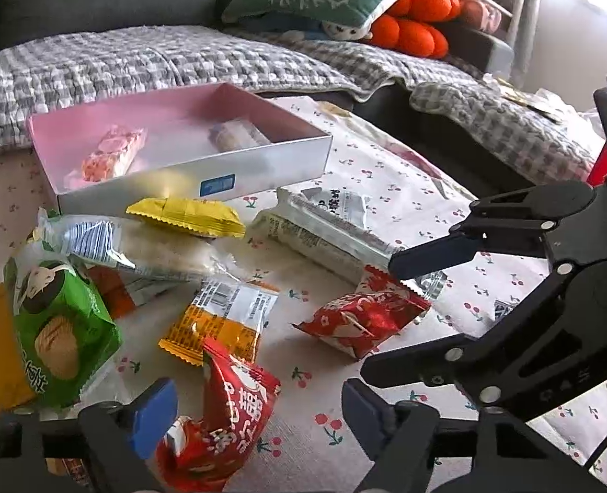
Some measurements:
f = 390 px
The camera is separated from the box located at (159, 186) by 10 in.
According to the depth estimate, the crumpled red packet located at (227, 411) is 5 in from the camera.
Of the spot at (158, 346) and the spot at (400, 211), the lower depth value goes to the spot at (158, 346).
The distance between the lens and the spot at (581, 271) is 5 in.
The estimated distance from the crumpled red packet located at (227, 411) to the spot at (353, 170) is 13 in.
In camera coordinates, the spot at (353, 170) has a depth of 16 in.
